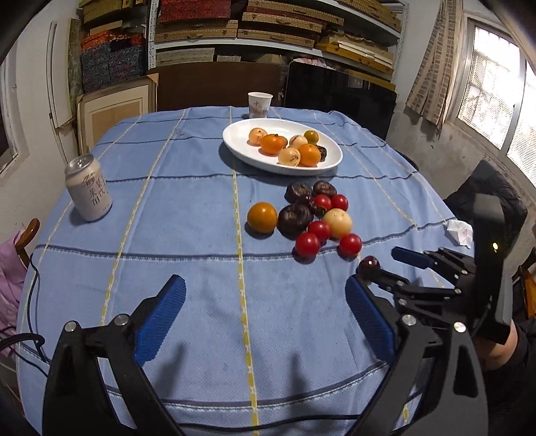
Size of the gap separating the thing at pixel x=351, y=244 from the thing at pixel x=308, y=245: 3.4 cm
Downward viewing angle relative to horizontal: 45 degrees
